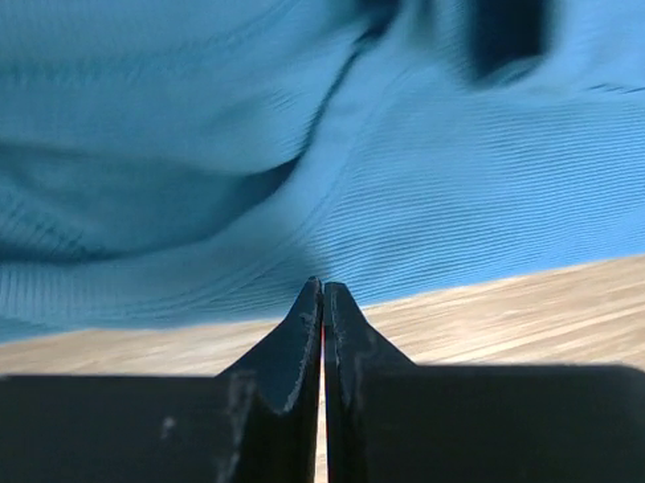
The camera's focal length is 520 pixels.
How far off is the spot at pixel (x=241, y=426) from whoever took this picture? It's about 3.4 centimeters away.
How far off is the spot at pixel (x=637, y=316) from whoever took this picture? It's about 26.0 centimeters away.
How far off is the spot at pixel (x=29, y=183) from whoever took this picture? It's about 12.1 centimeters away.
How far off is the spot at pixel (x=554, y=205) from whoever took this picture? It's about 18.6 centimeters away.
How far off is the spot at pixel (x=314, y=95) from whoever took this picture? It's about 13.4 centimeters away.
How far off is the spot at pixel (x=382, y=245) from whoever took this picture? It's about 16.6 centimeters away.
